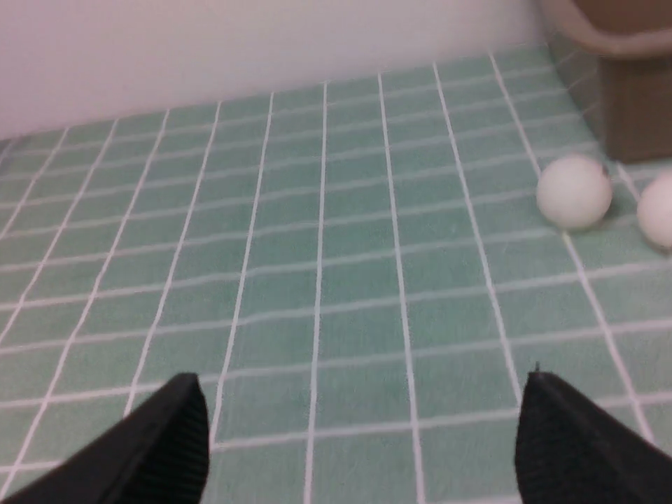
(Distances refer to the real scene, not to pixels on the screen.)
Prompt: So how far is the spot at pixel 353,376 from the spot at pixel 7,210?
Response: 0.334 m.

Prompt: Camera-to-spot at pixel 156,120 range?
Response: 0.571 m.

Prompt: Distance of the spot at pixel 147,333 from the lens?
Response: 0.365 m.

Prompt: Next: depth of the spot at pixel 7,210 minus depth of the spot at pixel 353,376.
Response: 0.183 m.

Prompt: How much distance separates the camera from the spot at pixel 442,416?
Response: 0.288 m.

